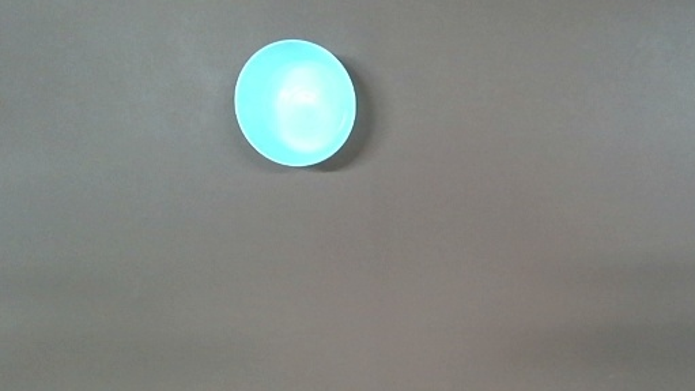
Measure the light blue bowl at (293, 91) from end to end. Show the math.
True size ≈ 12.1 cm
Endpoints: (295, 40), (295, 165)
Apparent size = 165 - 40 = 125 px
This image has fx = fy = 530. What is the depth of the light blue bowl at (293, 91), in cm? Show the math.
Distance from the camera = focal length × true size / apparent size = 530 × 12.1 / 125 = 51.3 cm
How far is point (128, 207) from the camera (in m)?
0.584
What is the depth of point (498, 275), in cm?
59.3
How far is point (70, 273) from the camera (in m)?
0.602
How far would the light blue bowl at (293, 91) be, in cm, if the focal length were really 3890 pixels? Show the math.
Distance from the camera = focal length × true size / apparent size = 3890 × 12.1 / 125 = 376.6 cm
